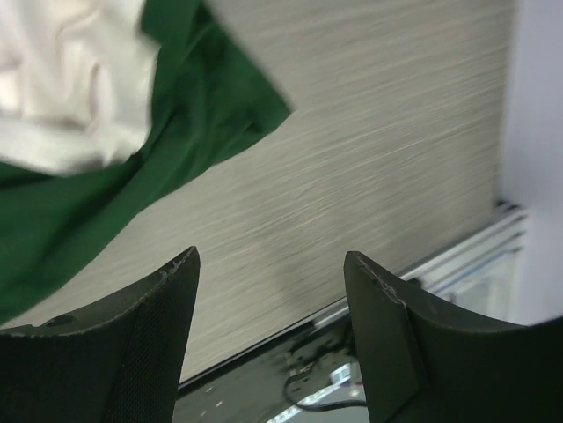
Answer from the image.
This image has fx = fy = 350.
Q1. Assuming grippers parked at each side edge of the image and the closer one picks things up, will the left gripper pick up the white cloth seen at x=76, y=59?
A1. yes

Q2. Is the white cloth seen at x=76, y=59 neither right of the centre nor in the exact middle of the photo?
A2. yes

